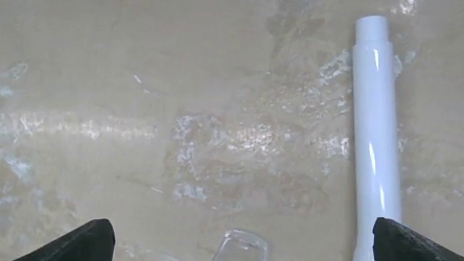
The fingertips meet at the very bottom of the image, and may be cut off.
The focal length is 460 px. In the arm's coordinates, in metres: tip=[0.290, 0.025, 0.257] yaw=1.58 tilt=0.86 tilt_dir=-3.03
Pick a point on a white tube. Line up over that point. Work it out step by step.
White tube: pixel (375, 141)
Going straight down, the gripper lands at: (276, 215)
Error right in the image ≈ 0.080 m
Error up in the image ≈ 0.059 m
Image right, in the arm's axes = (cos(yaw), sin(yaw)) = (cos(1.58), sin(1.58)) = (-0.009, 1.000)
Image up, in the arm's axes = (-sin(yaw), cos(yaw)) = (-1.000, -0.009)
Move = error right × image right + error up × image up = 0.080 × (-0.009, 1.000) + 0.059 × (-1.000, -0.009) = (-0.060, 0.079) m
Target = tip + move = (0.290, 0.025) + (-0.060, 0.079) = (0.230, 0.104) m
Length of the move = √((-0.060)² + 0.079²) = 0.099 m
Already lined up (within 0.02 m)? 0.099 ≥ 0.02, so no
